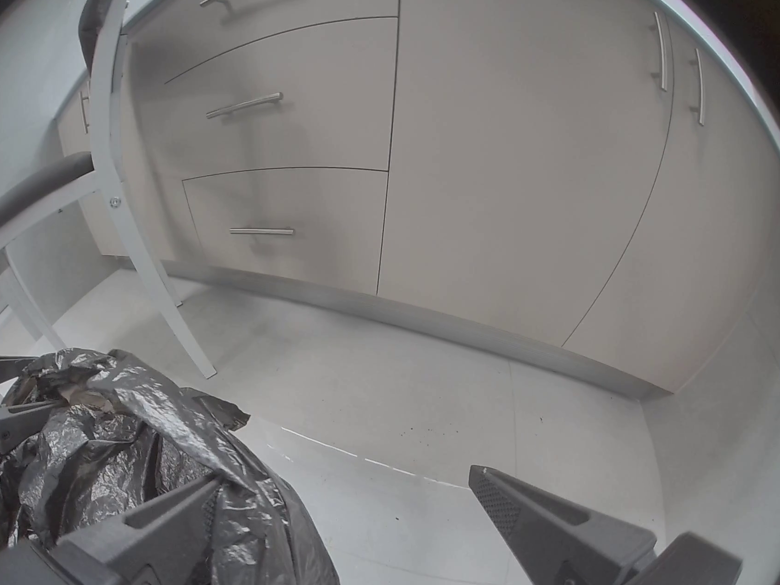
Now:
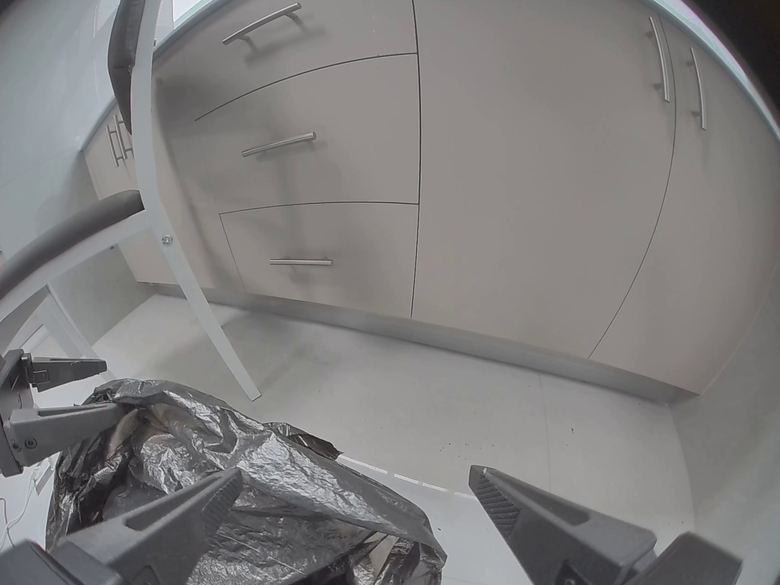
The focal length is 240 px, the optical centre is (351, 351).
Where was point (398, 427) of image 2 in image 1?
[358, 409]
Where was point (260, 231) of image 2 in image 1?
[222, 199]
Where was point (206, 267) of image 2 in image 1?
[167, 238]
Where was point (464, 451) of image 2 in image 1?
[426, 437]
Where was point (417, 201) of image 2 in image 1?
[387, 168]
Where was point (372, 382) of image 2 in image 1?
[334, 361]
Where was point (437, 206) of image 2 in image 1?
[408, 175]
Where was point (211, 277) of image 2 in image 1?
[172, 248]
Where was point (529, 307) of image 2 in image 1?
[501, 289]
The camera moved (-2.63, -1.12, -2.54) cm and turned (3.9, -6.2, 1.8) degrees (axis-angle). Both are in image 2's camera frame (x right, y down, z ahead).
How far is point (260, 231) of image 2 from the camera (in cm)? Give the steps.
Match in image 1: (222, 199)
Lens distortion: too large to triangulate
Estimated depth ≈ 46.9 cm
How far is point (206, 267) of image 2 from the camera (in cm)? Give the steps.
Match in image 1: (167, 238)
Lens distortion: too large to triangulate
Estimated depth ≈ 61.9 cm
